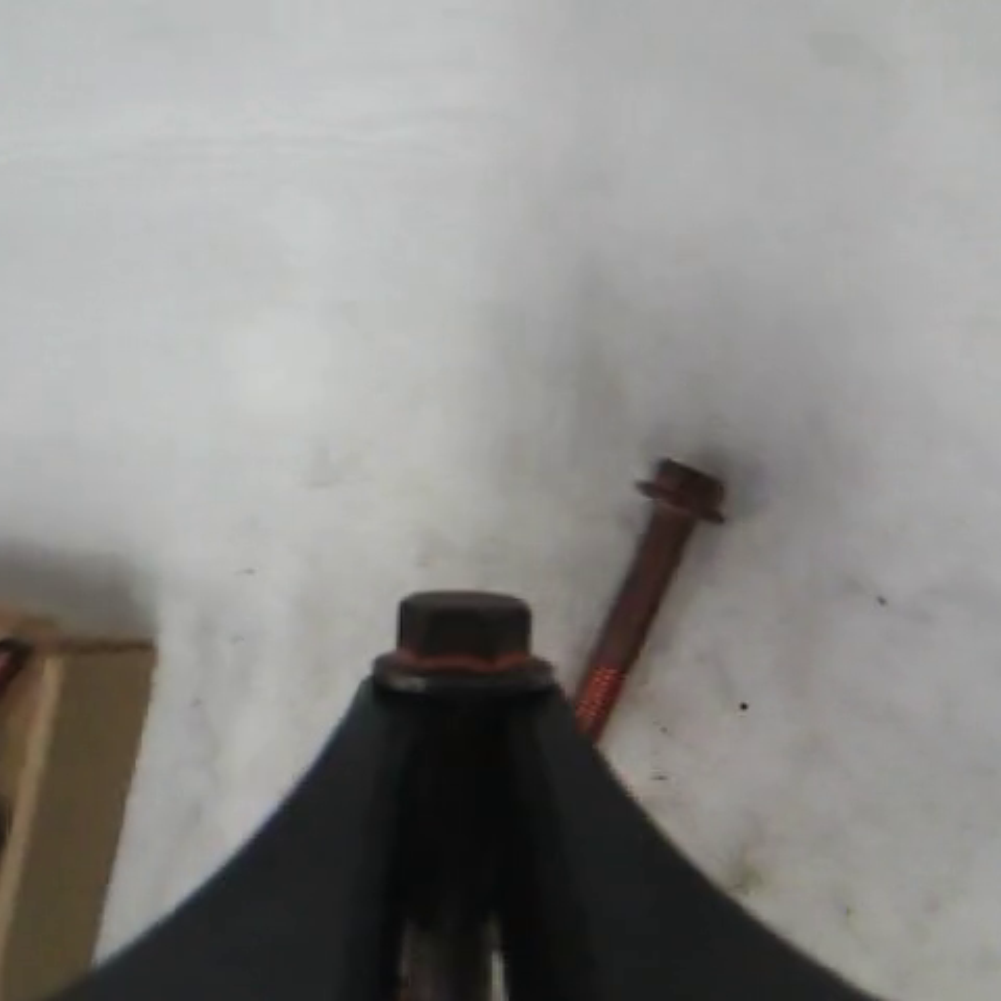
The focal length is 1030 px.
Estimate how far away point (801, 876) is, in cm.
19.7
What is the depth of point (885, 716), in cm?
19.3
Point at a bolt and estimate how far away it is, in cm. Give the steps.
Location: (685, 495)
Edge pixels: (584, 672), (698, 471)
Size in the image = sqrt((698 - 584)**2 + (672 - 471)**2) = 231 px
Actual size ~ 4.7 cm
Depth = focal length * actual size / size in the image = 1030 * 4.7 / 231 = 21.0 cm
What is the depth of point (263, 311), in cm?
24.2
